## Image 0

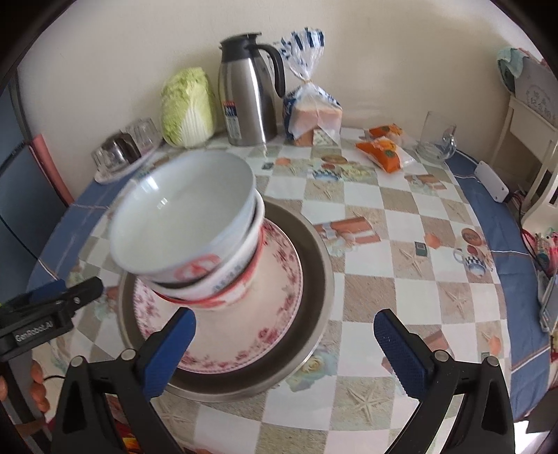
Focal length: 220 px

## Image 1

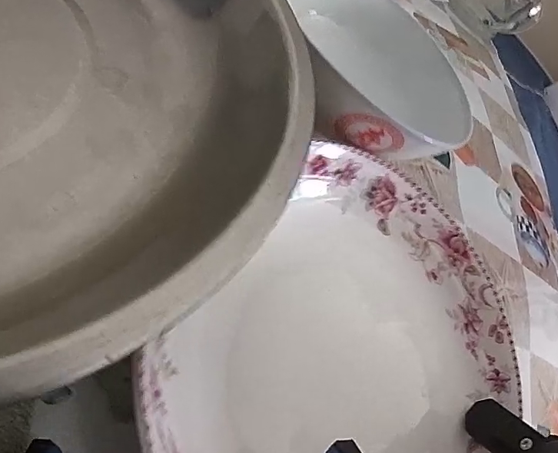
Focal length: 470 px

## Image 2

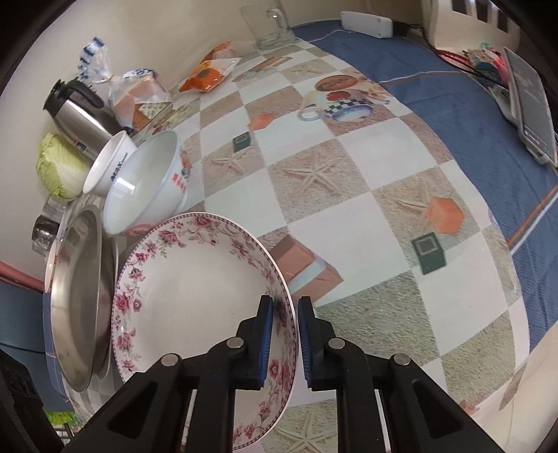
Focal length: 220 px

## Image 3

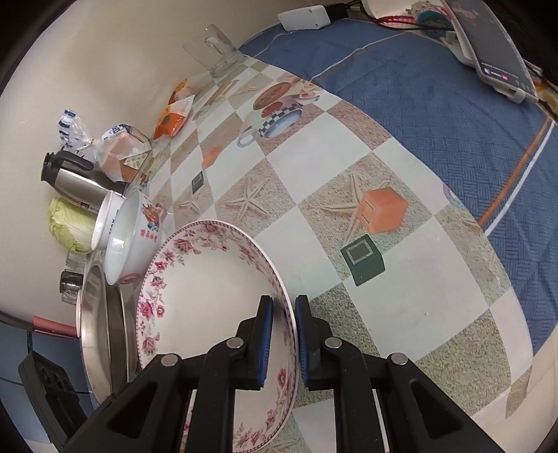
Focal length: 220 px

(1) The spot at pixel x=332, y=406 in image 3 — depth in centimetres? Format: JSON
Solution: {"answer_cm": 9.7}
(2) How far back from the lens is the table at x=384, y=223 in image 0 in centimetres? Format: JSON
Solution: {"answer_cm": 29.7}
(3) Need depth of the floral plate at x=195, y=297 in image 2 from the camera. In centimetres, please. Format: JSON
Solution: {"answer_cm": 15.3}
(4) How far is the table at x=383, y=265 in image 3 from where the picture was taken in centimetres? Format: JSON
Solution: {"answer_cm": 10.8}
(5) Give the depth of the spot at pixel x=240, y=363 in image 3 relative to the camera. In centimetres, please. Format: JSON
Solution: {"answer_cm": 7.0}
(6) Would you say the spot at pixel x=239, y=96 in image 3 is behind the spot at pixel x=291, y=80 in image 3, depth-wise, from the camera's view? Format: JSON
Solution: {"answer": true}
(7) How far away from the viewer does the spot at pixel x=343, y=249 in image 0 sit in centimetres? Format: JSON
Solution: {"answer_cm": 27.6}
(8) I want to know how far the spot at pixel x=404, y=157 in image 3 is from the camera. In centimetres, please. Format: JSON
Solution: {"answer_cm": 11.4}
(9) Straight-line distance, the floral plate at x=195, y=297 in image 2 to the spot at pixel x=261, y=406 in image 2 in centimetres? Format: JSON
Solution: {"answer_cm": 9.4}
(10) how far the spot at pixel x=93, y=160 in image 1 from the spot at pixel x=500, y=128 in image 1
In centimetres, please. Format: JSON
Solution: {"answer_cm": 36.5}
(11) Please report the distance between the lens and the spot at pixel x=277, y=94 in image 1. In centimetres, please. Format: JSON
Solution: {"answer_cm": 13.5}
